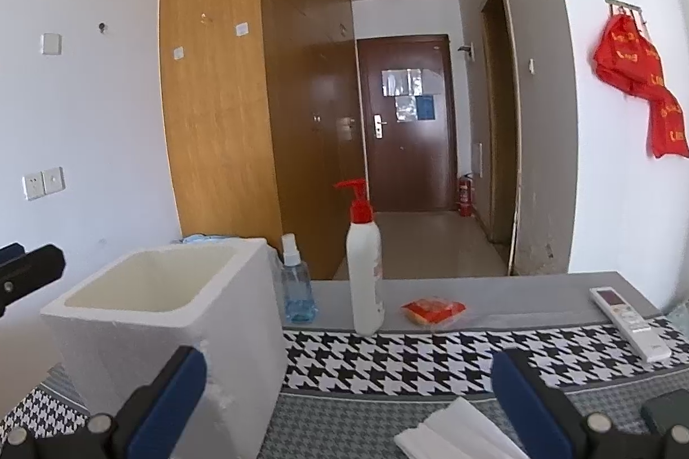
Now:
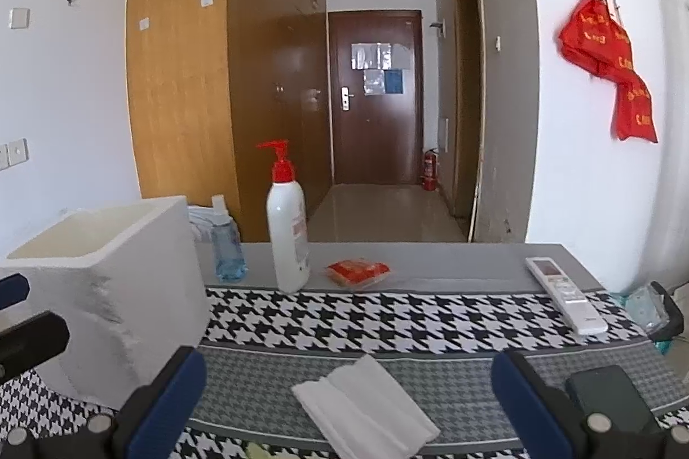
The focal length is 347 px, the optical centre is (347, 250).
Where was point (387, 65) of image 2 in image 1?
[418, 91]
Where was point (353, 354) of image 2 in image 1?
[445, 397]
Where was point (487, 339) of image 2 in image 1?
[566, 373]
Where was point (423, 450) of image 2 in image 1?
out of view
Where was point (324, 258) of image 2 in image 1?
[396, 297]
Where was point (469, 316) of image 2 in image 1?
[547, 351]
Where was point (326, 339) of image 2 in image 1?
[414, 382]
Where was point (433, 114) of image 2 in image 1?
[466, 139]
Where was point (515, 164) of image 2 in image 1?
[555, 188]
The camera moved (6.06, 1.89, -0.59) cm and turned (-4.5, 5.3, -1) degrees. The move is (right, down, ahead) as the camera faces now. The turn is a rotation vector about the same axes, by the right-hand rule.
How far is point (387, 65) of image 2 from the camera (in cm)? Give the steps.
Match in image 1: (418, 91)
Lens distortion: too large to triangulate
Depth ≈ 338.6 cm
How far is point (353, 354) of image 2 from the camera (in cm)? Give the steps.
Match in image 1: (445, 397)
Lens distortion: too large to triangulate
Depth ≈ 34.8 cm
